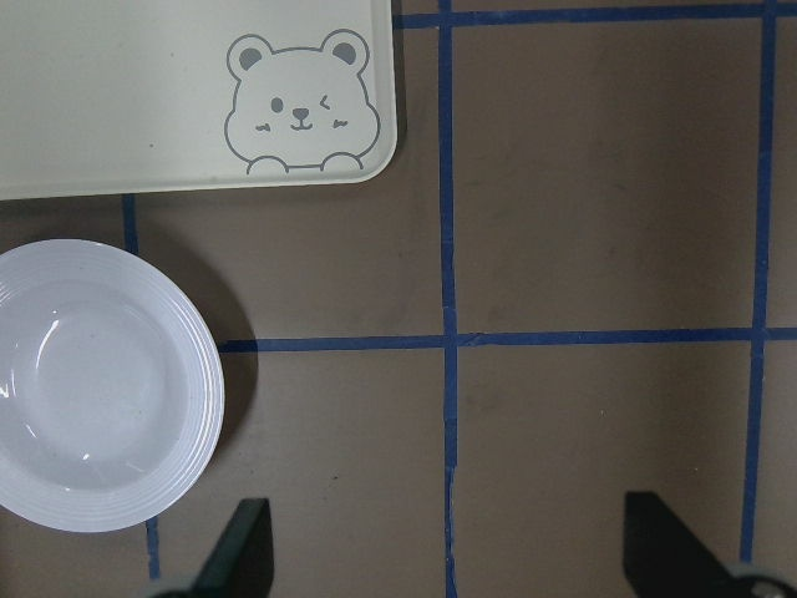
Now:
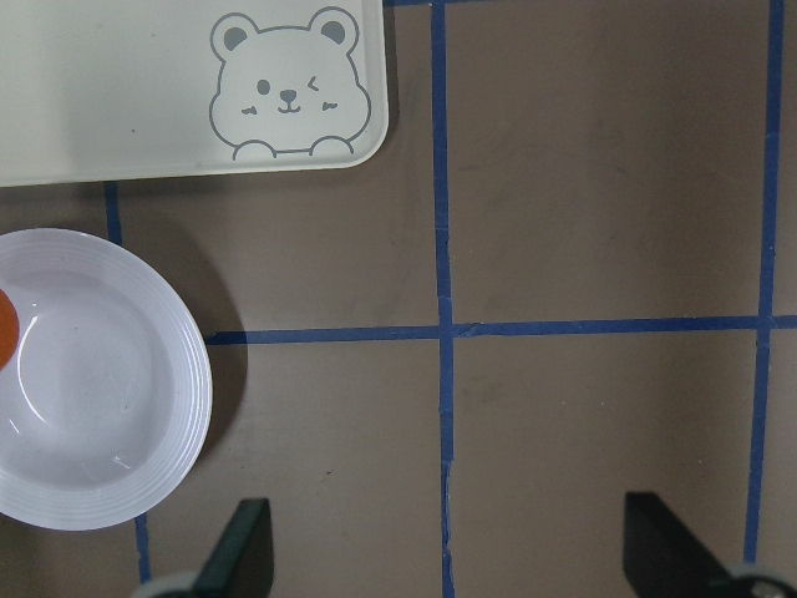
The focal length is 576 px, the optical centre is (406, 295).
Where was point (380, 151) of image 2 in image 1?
[388, 167]
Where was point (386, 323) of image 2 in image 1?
[393, 332]
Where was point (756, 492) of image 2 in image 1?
[751, 500]
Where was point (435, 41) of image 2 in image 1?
[441, 63]
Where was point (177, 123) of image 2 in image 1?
[193, 139]
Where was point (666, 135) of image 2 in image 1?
[663, 153]
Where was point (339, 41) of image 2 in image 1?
[350, 62]
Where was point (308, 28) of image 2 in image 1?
[320, 49]
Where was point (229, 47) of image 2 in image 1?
[245, 67]
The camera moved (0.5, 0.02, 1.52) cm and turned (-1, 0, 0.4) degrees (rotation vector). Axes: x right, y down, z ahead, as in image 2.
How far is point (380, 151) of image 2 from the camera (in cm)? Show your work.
Same point in image 1: (388, 167)
Lens distortion: small
Corrected for the turn = (388, 167) rotated by (1, 0, -0.4) degrees = (387, 157)
Parallax in x = 387 − 380 = 7 px, too small to triangulate
Estimated depth ≈ 41.6 cm
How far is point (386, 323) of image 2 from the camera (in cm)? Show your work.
Same point in image 1: (393, 332)
Lens distortion: small
Corrected for the turn = (393, 332) rotated by (1, 0, -0.4) degrees = (393, 322)
Parallax in x = 393 − 386 = 7 px, too small to triangulate
Estimated depth ≈ 43.3 cm
